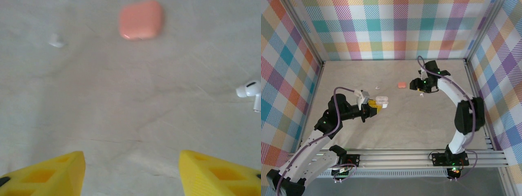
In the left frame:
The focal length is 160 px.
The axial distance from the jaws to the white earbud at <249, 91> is 0.081 m.
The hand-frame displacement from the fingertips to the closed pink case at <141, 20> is 0.014 m to the right, 0.073 m up and 0.160 m forward.
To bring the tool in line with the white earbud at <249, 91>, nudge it right.
